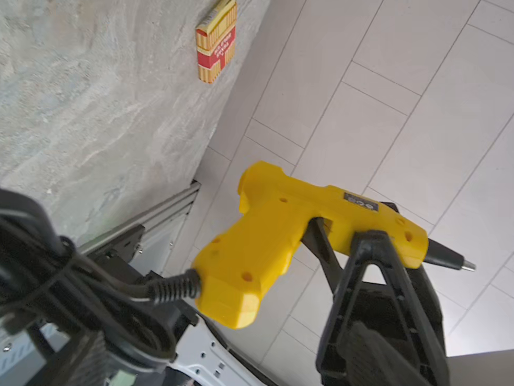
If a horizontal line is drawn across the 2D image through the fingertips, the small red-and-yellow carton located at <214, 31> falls above it.
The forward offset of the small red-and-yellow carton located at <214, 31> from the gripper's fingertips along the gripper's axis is 38.5 cm.
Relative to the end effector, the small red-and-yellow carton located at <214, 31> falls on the left.
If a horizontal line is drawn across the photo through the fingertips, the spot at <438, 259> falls above it.
